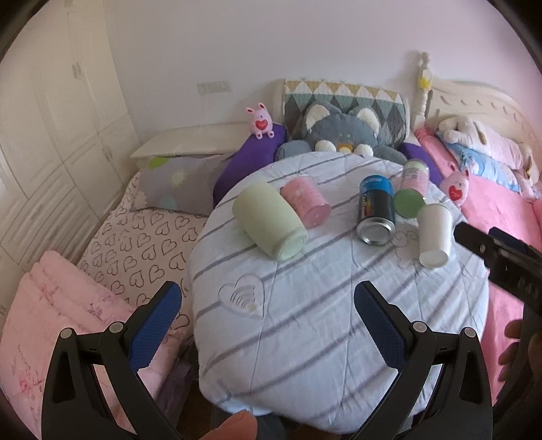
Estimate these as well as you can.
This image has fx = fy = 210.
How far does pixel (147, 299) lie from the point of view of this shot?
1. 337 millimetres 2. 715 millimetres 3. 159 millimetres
2. 715 millimetres
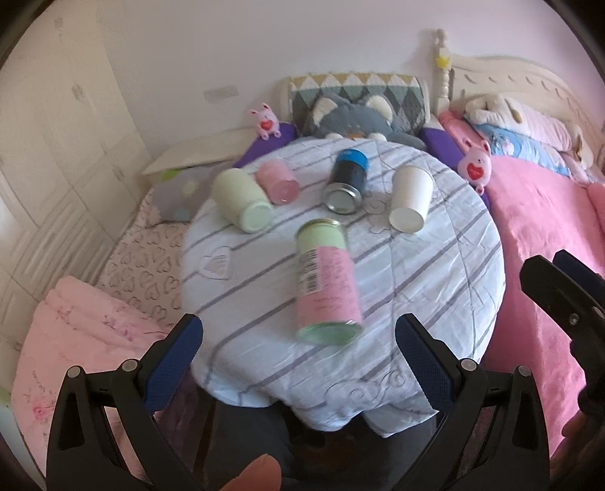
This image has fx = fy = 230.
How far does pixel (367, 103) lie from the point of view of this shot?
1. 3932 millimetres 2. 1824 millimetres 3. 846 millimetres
3. 846 millimetres
